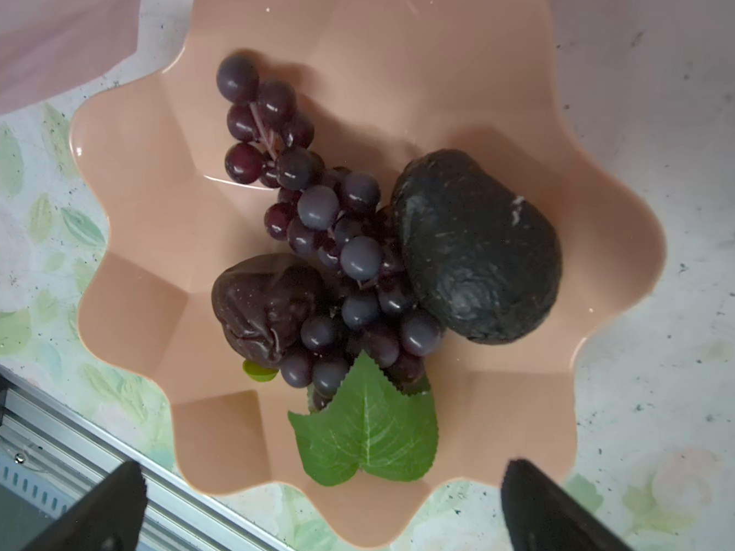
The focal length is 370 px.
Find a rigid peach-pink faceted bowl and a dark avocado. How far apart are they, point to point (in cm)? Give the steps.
Rigid peach-pink faceted bowl: pixel (416, 66), depth ≈ 14.6 cm
Dark avocado: pixel (478, 241), depth ≈ 12.7 cm
Difference in the image plane ≈ 6.9 cm
Depth difference = 14.6 - 12.7 = 1.9 cm
Straight-line distance = √(difference in the image plane² + depth difference²) = √(6.9² + 1.9²) = 7.2 cm
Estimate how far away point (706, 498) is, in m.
0.215
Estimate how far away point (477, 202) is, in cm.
12.9
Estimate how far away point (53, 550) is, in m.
0.063
